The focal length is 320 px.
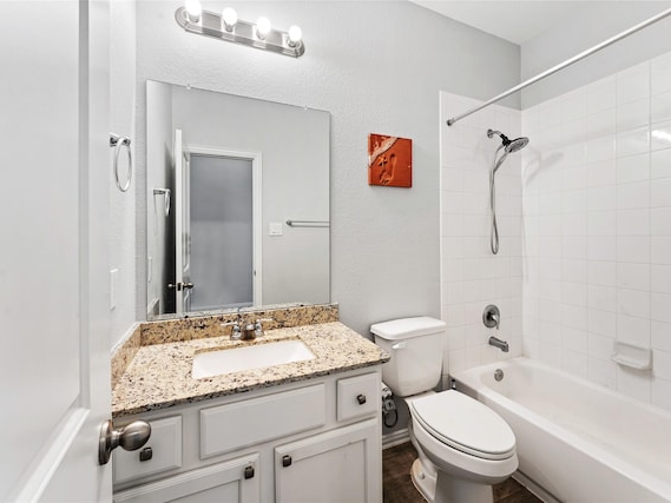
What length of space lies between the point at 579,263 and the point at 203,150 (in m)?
2.19

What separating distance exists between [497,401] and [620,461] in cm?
51

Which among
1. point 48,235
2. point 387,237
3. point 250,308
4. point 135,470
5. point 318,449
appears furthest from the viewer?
point 387,237

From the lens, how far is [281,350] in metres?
1.38

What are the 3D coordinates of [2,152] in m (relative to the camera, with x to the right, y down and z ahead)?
(-0.29, -0.09, 0.28)

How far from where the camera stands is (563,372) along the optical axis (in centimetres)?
196

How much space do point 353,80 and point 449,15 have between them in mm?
858

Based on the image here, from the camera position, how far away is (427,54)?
191 cm

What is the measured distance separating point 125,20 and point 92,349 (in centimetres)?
128

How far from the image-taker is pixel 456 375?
193cm

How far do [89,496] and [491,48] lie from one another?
2789 millimetres

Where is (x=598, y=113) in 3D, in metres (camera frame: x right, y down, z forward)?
(1.52, -0.79, 1.80)

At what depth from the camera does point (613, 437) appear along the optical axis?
5.41ft

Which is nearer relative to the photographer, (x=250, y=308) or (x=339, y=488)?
(x=339, y=488)

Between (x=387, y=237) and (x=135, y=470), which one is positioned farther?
(x=387, y=237)

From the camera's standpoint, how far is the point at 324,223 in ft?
5.38

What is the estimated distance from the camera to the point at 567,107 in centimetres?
195

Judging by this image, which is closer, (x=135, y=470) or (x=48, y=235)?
(x=48, y=235)

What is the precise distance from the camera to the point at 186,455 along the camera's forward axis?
94cm

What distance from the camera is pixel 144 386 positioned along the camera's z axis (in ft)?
3.19

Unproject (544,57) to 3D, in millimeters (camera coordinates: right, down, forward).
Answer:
(1399, -1302, 2098)

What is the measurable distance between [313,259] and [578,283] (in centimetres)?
162

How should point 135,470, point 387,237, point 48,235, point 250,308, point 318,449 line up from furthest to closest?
point 387,237 > point 250,308 > point 318,449 > point 135,470 > point 48,235
